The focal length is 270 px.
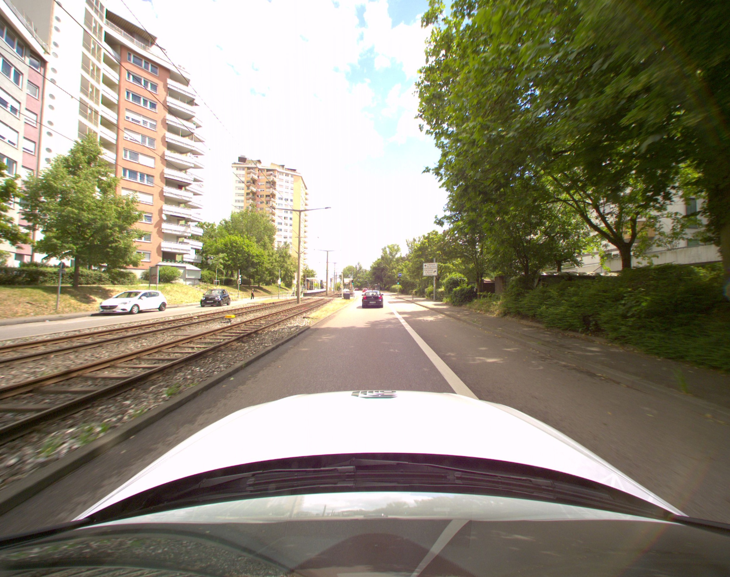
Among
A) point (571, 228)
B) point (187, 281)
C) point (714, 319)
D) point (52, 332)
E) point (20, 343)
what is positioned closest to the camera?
point (714, 319)

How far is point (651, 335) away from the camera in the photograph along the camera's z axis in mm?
5788

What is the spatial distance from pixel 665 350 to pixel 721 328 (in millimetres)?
948

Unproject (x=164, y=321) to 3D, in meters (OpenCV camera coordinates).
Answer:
(-9.28, 1.53, 12.33)

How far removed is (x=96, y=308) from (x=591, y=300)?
26445mm

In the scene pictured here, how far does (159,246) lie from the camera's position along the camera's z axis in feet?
133

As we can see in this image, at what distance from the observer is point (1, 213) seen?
13.5m

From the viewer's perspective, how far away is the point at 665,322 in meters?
5.98

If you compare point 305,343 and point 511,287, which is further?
point 511,287

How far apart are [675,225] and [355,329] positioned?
13060mm

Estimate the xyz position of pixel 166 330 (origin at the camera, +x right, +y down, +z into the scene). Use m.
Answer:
(-7.72, 1.61, 10.35)

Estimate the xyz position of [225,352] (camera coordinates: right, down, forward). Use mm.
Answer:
(-3628, 1625, 6862)

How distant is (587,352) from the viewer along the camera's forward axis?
5.89 metres

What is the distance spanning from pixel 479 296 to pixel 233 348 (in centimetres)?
1534

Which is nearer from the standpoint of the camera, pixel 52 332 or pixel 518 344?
pixel 518 344

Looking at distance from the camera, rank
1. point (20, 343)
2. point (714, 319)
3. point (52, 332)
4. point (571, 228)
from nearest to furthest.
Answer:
point (714, 319)
point (20, 343)
point (52, 332)
point (571, 228)

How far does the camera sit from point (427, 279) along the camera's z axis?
4072 cm

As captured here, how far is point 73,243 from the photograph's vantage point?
18.5m

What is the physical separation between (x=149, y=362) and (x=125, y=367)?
511mm

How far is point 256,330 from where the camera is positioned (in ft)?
35.9

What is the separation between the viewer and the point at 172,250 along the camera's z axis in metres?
41.4

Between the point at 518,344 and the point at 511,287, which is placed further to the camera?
the point at 511,287

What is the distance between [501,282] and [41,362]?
18.2 meters
